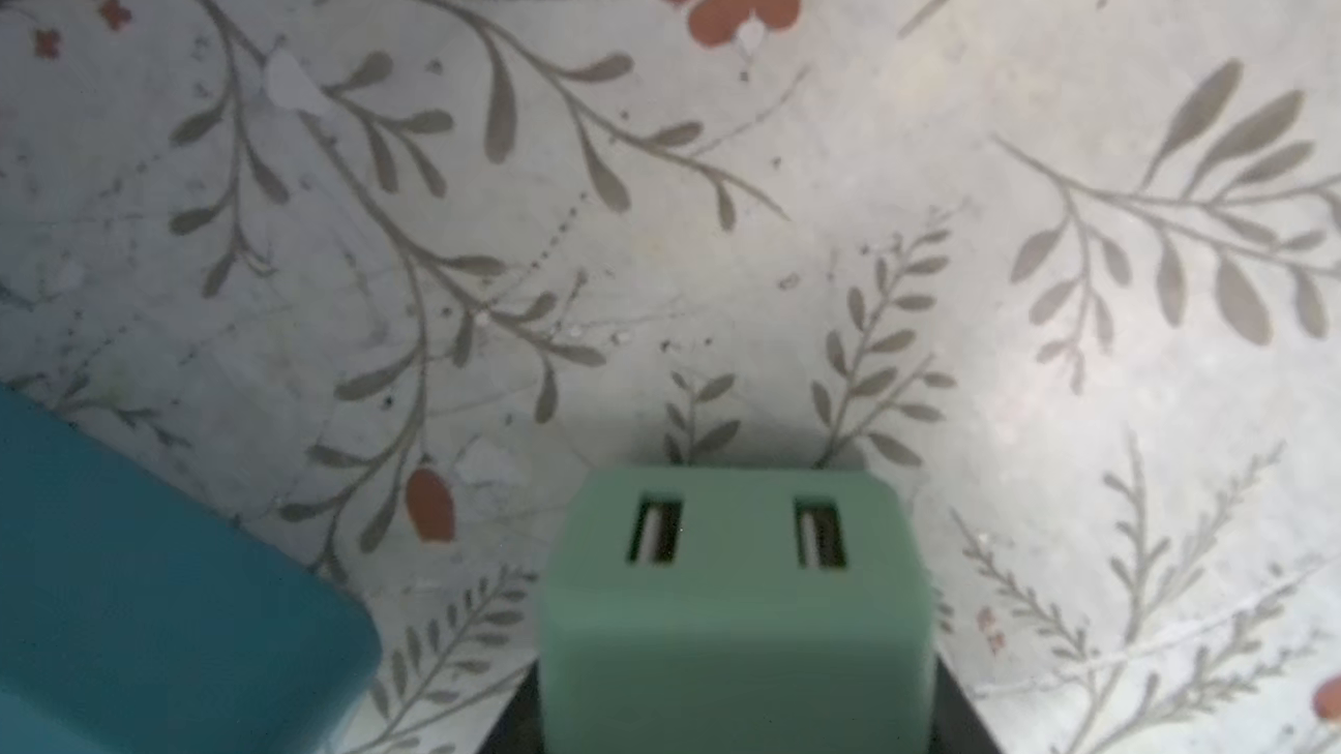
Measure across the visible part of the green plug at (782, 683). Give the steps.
True size ≈ 4.0 cm
Opposite edges: (540, 683), (932, 683)
Apparent size = 932 - 540 = 392 px
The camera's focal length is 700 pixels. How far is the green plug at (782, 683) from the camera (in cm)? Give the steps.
Depth = focal length * true size / apparent size = 700 * 4.0 / 392 = 7.1 cm
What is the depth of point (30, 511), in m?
0.09
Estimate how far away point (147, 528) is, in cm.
9.6
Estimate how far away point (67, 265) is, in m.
0.10
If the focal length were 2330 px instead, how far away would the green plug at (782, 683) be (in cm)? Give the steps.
Depth = focal length * true size / apparent size = 2330 * 4.0 / 392 = 23.8 cm
